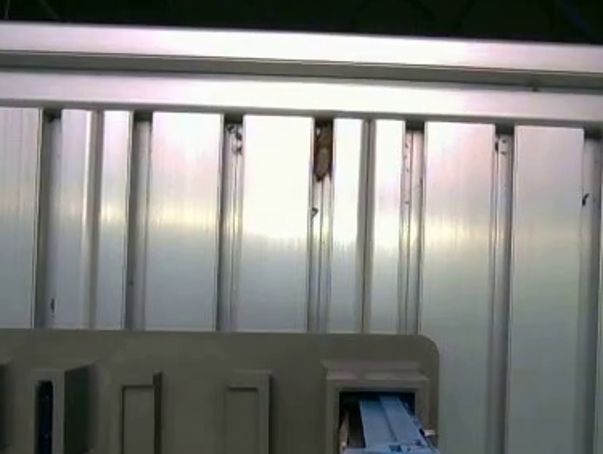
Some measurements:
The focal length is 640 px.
### Estimate the camera's range to the spot at column 50, row 203.
(1) 1.221 meters
(2) 0.295 meters
(3) 0.760 meters
(4) 0.474 meters
2

### What depth would a depth sensor at the camera report for the spot at column 179, row 116?
(1) 0.293 meters
(2) 0.484 meters
(3) 0.178 meters
(4) 0.798 meters
1

### Next, the distance between the spot at column 50, row 203 and the spot at column 377, row 176.
(1) 0.211 meters
(2) 0.307 meters
(3) 0.145 meters
(4) 0.100 meters
3

### In this picture, how far from the camera is the spot at column 369, row 190?
(1) 0.175 meters
(2) 0.286 meters
2

